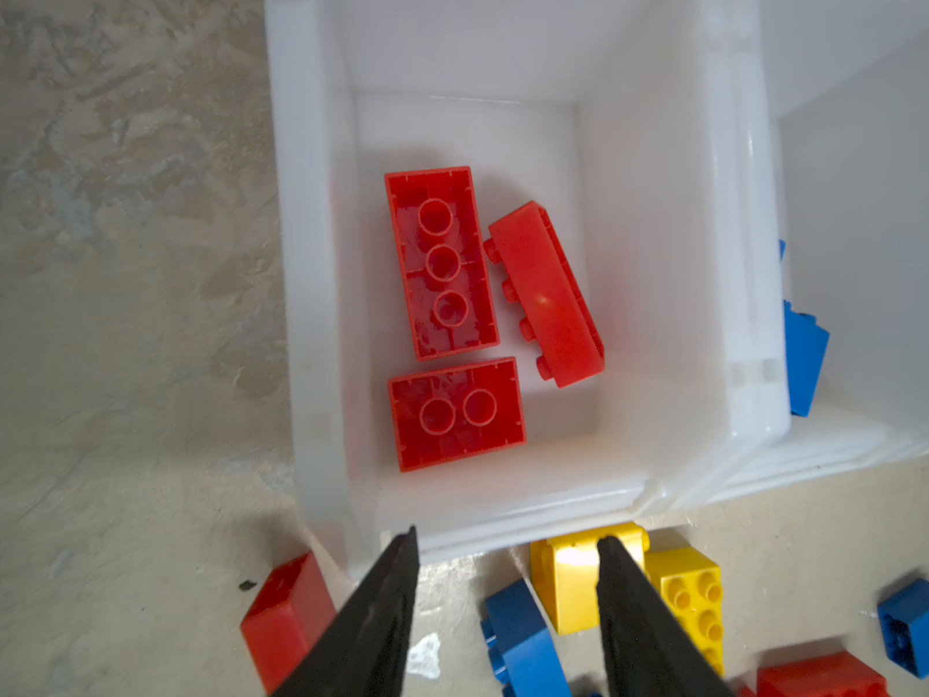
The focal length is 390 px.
Query: Which has less clearance from the photo's bottom edge, the blue lego seen at (921, 622) or the slim red lego seen at (433, 209)?
Result: the blue lego
Query: If the blue lego seen at (921, 622) and the slim red lego seen at (433, 209) swapped places, which one would move rightward in the picture, the slim red lego seen at (433, 209) or the blue lego seen at (921, 622)?
Result: the slim red lego
Query: After trading the spots of the blue lego seen at (921, 622) and the slim red lego seen at (433, 209), which way would the blue lego seen at (921, 622) have moved in the picture, left or right?
Result: left
Query: Suppose you list the objects from nearest to farthest relative to the camera. Is the blue lego seen at (921, 622) listed earlier than the slim red lego seen at (433, 209)?
Result: no
